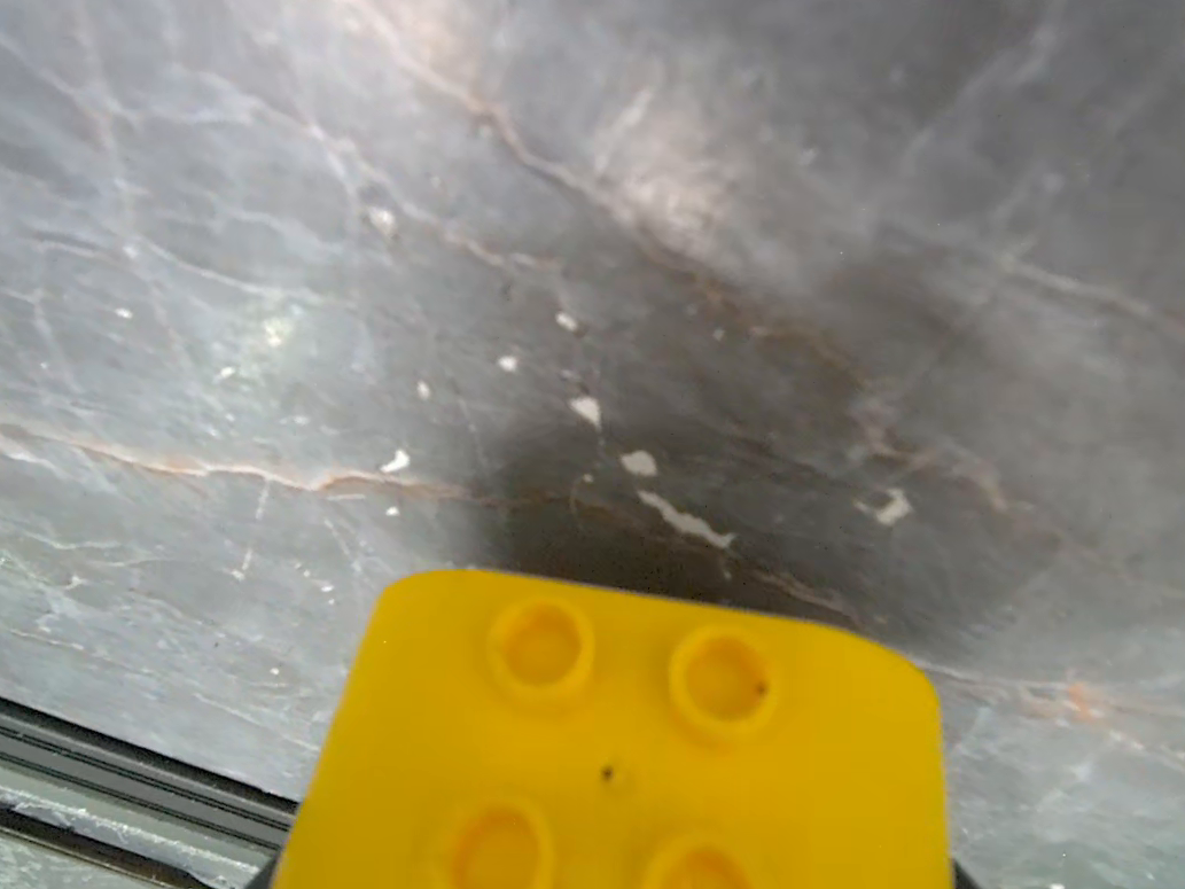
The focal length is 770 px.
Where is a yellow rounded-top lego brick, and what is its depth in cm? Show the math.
Pixel: (620, 825)
Edges: (326, 745), (952, 887)
Apparent span = √((952 - 326)² + (887 - 745)²) = 642 px
Physical span ≈ 5.8 cm
Depth = focal length × physical span / apparent span = 770 × 5.8 / 642 = 7.0 cm
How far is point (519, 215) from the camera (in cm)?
6.6
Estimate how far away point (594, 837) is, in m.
0.07
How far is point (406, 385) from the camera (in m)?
0.08
